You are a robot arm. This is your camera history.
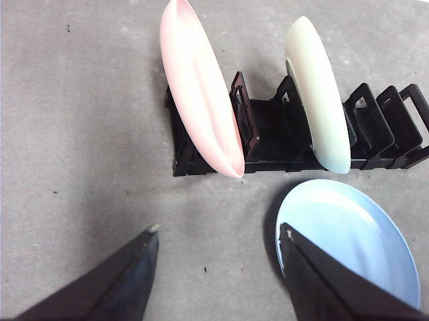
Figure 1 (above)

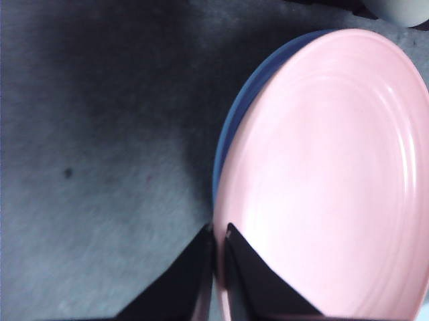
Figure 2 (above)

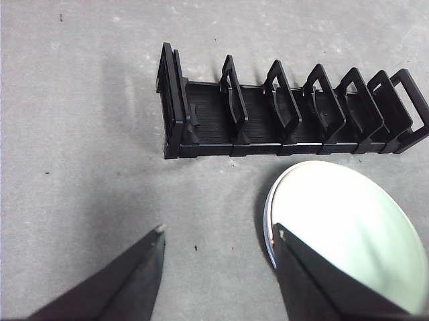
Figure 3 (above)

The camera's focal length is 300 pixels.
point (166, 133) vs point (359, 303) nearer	Point (359, 303)
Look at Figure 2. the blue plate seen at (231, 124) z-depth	17.1 centimetres
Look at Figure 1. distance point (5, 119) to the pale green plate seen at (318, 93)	34.3 centimetres
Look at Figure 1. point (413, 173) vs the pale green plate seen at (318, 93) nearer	The pale green plate seen at (318, 93)
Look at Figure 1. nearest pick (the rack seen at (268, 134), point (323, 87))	Point (323, 87)
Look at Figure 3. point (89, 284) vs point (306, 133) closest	Point (89, 284)
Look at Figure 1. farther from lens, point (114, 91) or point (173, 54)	Point (114, 91)
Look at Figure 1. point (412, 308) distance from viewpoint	6.9 centimetres
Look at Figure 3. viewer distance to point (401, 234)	39.1 centimetres
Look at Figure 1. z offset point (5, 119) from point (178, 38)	8.1 centimetres
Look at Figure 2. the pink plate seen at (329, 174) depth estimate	19.8 centimetres
